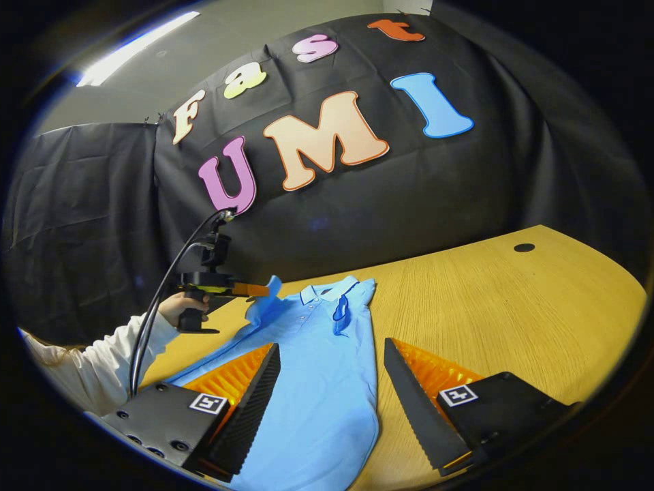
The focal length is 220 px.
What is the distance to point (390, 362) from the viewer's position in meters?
0.12

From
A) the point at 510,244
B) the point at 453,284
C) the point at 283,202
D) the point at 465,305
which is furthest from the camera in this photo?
the point at 283,202

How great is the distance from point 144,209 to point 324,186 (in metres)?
0.91

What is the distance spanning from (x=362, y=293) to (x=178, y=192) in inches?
37.31

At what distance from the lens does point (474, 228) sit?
0.52m

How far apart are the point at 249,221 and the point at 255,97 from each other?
22.00 inches

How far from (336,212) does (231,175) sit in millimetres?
429

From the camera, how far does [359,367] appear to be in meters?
0.24

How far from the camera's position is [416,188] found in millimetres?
553

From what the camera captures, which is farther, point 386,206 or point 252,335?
point 386,206

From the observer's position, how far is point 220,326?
1.702ft

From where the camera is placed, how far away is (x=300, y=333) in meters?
0.38

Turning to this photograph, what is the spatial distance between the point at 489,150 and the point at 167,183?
4.345 feet

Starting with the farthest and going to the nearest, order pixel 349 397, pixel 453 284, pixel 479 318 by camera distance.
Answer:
pixel 453 284, pixel 479 318, pixel 349 397

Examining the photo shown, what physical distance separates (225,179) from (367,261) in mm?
620

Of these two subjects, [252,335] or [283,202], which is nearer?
[252,335]

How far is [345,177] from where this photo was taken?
24.20 inches

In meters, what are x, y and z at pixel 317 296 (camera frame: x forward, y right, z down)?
(0.534, -0.023, 0.146)

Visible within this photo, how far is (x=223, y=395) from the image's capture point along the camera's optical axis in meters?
0.07

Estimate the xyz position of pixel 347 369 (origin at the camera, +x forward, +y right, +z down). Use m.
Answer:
(0.246, 0.026, 0.187)

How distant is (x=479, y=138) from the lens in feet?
1.41

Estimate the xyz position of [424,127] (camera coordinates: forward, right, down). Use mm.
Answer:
(486, 273, -381)

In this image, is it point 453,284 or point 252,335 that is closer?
point 453,284
